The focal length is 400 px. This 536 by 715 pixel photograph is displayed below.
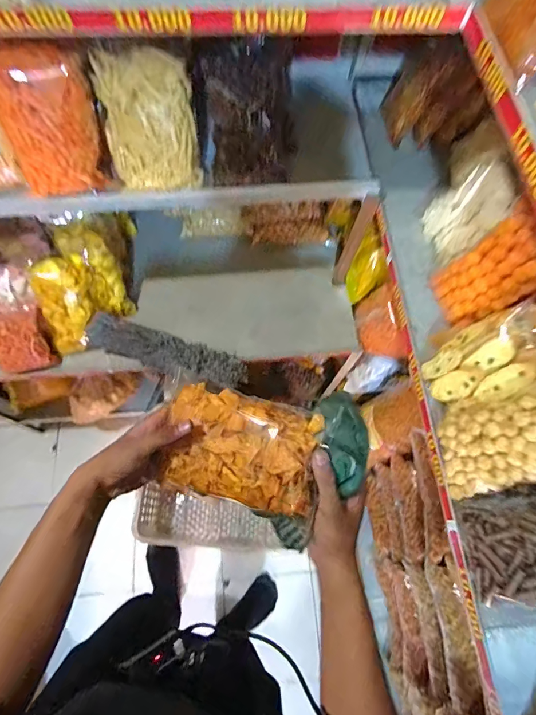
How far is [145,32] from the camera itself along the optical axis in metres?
0.488

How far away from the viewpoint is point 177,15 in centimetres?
47.8

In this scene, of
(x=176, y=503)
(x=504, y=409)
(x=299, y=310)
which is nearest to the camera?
(x=504, y=409)

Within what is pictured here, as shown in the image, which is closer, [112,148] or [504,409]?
[504,409]

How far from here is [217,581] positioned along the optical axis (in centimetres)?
130.2

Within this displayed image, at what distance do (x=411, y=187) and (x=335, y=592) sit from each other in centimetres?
78.0

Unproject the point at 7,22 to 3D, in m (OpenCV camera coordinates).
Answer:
(-0.300, -0.386, 0.466)

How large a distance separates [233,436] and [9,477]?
1.337m

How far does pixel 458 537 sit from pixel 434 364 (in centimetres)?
26.0

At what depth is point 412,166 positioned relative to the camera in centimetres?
87.7

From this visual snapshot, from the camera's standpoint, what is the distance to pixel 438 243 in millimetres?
768

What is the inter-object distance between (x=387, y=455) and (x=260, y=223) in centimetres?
69.9

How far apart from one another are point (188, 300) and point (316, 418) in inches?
31.55

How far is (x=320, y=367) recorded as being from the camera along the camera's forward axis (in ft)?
3.983

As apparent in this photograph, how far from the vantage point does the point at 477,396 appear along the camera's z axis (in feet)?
1.950

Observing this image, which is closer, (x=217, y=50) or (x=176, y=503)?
(x=217, y=50)

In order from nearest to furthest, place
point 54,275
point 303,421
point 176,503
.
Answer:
point 303,421 < point 54,275 < point 176,503

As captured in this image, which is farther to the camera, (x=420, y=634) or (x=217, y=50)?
(x=420, y=634)

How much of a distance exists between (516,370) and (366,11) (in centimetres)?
49.8

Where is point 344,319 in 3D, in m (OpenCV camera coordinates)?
(0.209, -0.104, 1.105)

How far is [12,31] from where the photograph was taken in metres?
0.476

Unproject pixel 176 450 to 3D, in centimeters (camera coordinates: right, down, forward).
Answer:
(-10.2, 10.2, 44.7)

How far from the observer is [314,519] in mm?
420
